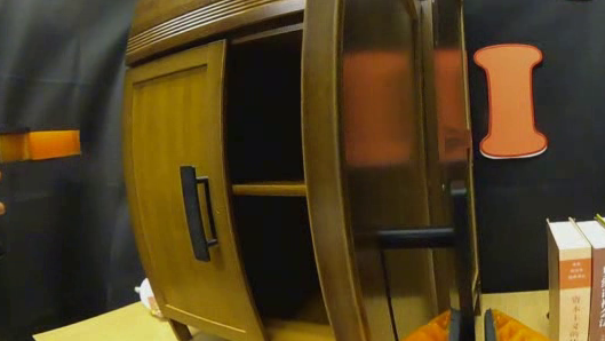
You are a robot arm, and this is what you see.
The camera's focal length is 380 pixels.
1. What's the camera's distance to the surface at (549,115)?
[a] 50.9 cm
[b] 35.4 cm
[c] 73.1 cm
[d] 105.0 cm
[c] 73.1 cm
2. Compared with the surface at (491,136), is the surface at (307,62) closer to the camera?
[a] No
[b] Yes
[b] Yes
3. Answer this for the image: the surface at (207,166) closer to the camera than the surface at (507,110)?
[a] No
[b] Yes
[b] Yes
